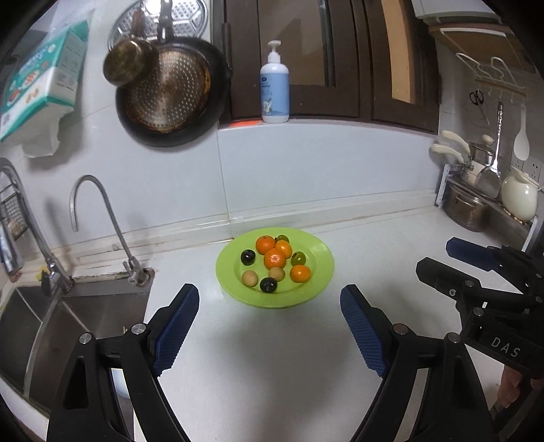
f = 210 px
<question>Would the green plate at column 289, row 293 be too wide to fit between fingers spread 50 cm apart?</question>
<answer>No</answer>
<question>With respect to the picture, does the large orange at column 274, row 258 head down or up to reach the soap bottle?</question>
<answer>up</answer>
<question>As seen in the frame, should the green plate at column 289, row 293 be carried up or down to reach the soap bottle?</question>
<answer>up</answer>
